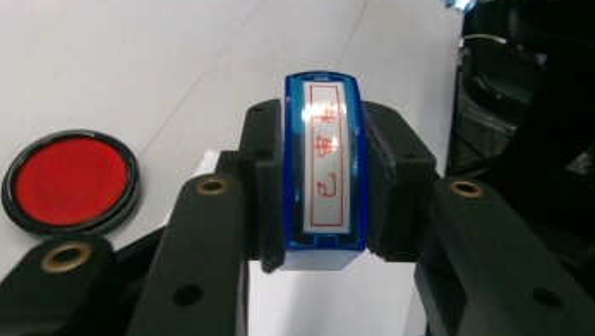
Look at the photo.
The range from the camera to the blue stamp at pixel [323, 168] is 9.7 centimeters.
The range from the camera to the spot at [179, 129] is 25.3 centimeters.
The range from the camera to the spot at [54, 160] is 20.9 centimeters.
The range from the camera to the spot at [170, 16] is 31.6 centimeters.
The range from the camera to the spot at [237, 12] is 33.7 centimeters.
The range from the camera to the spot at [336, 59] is 33.0 centimeters.
